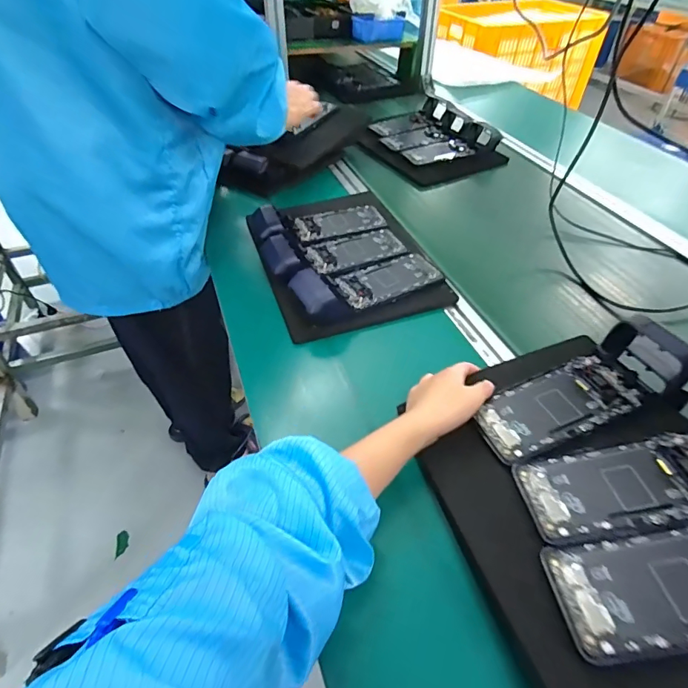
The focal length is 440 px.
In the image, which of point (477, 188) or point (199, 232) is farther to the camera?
point (477, 188)

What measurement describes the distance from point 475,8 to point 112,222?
226.2 centimetres

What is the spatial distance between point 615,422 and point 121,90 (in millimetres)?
673

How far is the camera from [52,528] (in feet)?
3.985

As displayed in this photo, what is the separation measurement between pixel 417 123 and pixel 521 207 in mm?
399

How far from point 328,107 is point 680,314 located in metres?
0.787

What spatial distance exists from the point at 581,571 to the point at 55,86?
2.400 ft

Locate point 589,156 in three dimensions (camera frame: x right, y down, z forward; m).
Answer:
(1.316, -1.005, 2.378)

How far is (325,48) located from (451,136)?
54.4 centimetres

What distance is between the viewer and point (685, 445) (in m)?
0.390

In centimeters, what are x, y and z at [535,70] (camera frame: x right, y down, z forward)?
(83.9, -120.0, 194.0)

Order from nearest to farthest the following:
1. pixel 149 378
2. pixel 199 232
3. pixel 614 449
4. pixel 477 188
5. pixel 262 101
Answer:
pixel 614 449 → pixel 262 101 → pixel 199 232 → pixel 477 188 → pixel 149 378

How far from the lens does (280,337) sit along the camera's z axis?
1.964ft

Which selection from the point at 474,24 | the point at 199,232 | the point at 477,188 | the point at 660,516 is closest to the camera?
the point at 660,516

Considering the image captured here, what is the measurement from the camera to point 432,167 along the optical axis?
38.67 inches

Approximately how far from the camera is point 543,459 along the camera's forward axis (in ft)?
1.361

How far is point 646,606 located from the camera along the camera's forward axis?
0.307m

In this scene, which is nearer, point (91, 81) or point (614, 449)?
point (614, 449)

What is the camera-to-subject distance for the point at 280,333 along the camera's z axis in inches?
23.62

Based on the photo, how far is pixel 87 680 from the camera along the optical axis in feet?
0.566

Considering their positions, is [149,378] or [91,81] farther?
[149,378]

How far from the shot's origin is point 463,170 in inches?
38.94

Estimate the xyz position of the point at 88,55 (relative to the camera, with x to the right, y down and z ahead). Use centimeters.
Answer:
(-29.5, -33.3, 51.1)
